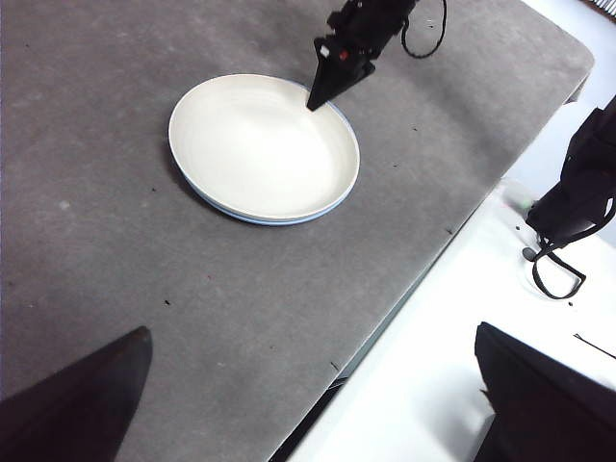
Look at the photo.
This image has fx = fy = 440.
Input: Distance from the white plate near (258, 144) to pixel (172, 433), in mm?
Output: around 304 mm
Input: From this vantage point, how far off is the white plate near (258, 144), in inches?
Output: around 19.6 in
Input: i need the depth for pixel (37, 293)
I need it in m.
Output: around 0.360 m
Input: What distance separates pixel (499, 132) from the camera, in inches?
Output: around 25.1 in
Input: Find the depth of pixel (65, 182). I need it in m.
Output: around 0.417 m
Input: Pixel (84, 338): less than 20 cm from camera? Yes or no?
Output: no
